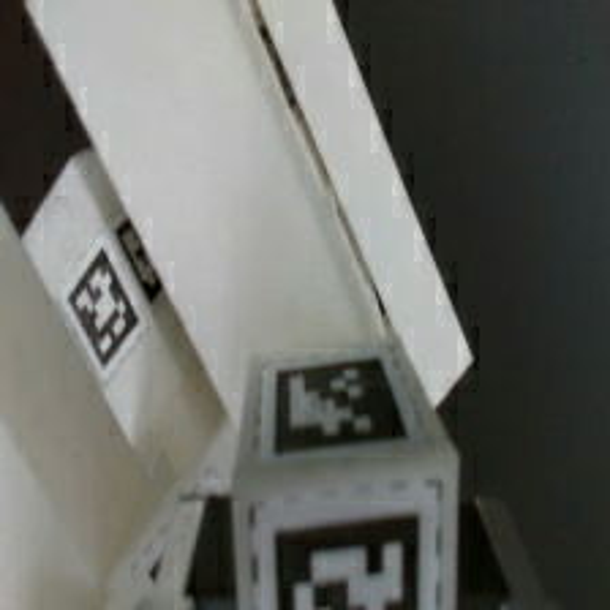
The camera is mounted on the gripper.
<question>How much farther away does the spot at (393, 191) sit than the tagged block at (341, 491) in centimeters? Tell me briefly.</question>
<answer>By about 10 cm.</answer>
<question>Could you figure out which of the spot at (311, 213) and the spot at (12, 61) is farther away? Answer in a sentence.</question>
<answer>That's the spot at (12, 61).</answer>
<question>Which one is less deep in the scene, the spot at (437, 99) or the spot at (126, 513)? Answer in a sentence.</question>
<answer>That would be the spot at (126, 513).</answer>
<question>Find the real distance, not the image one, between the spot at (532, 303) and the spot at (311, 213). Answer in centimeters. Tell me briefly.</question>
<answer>roughly 14 cm</answer>
